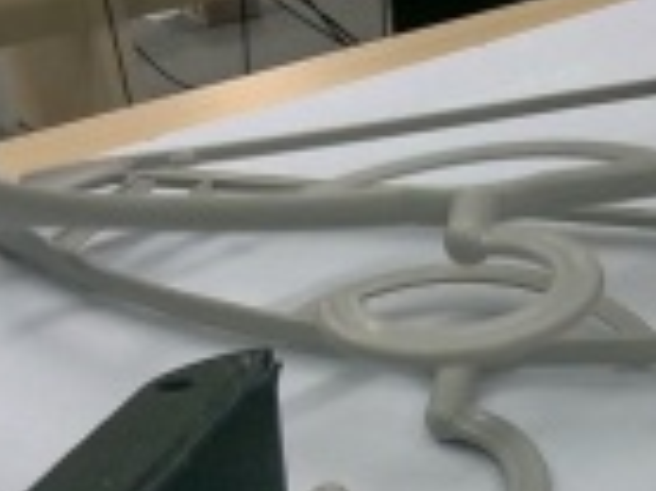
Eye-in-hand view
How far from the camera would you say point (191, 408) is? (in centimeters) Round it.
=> Roughly 9 cm.
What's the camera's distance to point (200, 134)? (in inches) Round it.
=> It's 20 in away.
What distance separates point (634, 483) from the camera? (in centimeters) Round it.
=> Roughly 27 cm from the viewpoint.
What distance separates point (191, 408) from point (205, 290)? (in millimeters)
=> Best guess: 293 mm.
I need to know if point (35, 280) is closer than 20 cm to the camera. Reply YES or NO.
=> NO
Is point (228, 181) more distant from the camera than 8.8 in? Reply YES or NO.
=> YES
